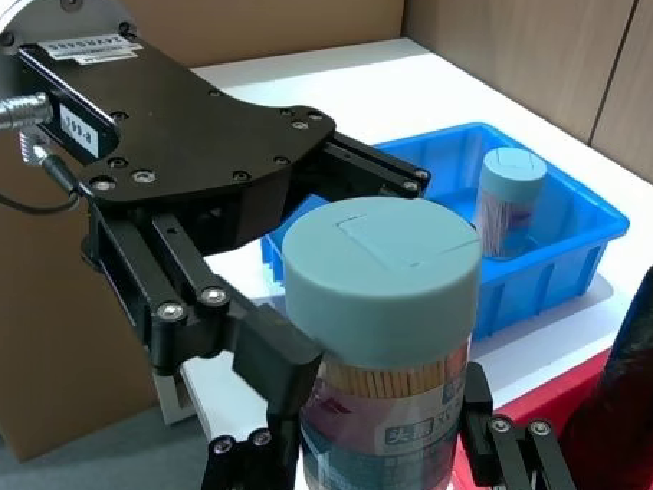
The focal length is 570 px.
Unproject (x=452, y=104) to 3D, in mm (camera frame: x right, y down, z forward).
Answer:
(163, -183, 715)

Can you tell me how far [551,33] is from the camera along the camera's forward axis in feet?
2.10

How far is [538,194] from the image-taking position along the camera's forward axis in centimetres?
43.3

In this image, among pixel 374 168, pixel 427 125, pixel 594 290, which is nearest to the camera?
pixel 374 168

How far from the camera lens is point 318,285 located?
115 millimetres

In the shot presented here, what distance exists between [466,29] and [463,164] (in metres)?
0.34

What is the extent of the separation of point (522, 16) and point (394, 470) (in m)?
0.67

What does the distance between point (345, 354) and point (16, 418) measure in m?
1.01

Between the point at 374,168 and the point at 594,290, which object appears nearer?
the point at 374,168

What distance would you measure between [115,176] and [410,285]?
0.08 m

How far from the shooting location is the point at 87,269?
843 millimetres

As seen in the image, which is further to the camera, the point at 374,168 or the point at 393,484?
the point at 374,168

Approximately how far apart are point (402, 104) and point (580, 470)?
1.694ft

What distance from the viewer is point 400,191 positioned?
0.596 feet

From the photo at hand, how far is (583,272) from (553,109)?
0.33 meters

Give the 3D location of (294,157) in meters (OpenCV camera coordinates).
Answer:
(-0.010, -0.026, 0.169)

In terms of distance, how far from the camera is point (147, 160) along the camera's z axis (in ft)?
0.50

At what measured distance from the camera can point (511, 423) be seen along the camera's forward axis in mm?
142

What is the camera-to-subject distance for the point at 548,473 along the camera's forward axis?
0.13 meters

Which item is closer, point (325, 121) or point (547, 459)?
point (547, 459)

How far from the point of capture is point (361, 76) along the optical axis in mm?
771

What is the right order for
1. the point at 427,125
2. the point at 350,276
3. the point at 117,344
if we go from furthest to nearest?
the point at 117,344, the point at 427,125, the point at 350,276

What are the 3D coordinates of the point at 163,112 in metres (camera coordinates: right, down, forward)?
(-0.049, -0.040, 0.171)
